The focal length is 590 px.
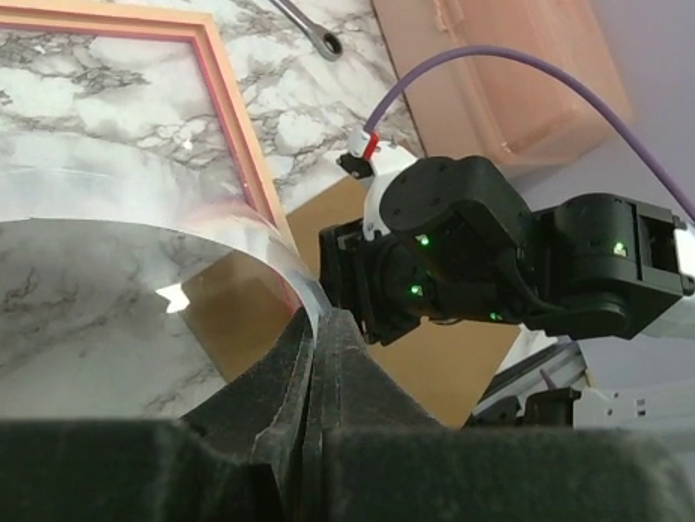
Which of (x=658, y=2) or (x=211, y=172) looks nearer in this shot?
(x=211, y=172)

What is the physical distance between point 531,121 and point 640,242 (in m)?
0.370

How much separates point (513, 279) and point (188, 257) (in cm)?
28.1

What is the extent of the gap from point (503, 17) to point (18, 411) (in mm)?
625

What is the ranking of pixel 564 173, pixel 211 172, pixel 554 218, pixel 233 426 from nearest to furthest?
pixel 233 426
pixel 554 218
pixel 211 172
pixel 564 173

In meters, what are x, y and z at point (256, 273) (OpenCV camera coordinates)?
(-0.084, 0.011, 0.546)

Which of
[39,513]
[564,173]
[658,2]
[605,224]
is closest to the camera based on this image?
[39,513]

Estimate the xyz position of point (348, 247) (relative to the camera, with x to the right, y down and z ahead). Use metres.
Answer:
(0.000, -0.010, 0.436)

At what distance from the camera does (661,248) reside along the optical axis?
1.138ft

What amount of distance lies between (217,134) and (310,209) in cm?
12.1

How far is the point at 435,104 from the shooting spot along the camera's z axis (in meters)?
0.756

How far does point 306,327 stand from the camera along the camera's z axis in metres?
0.124

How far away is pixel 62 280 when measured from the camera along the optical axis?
0.430 m

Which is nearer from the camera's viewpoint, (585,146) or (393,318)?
(393,318)

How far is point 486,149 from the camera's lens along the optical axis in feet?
2.314

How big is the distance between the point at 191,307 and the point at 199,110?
0.637ft

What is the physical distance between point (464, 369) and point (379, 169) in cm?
35.1

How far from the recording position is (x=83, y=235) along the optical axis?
45.0 cm

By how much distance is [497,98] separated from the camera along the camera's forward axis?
695 mm

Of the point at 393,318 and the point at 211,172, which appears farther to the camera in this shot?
the point at 211,172

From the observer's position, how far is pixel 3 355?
39.1cm

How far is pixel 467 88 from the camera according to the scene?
0.711 meters

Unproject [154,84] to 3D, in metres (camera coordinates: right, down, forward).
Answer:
(-0.176, -0.161, 0.533)
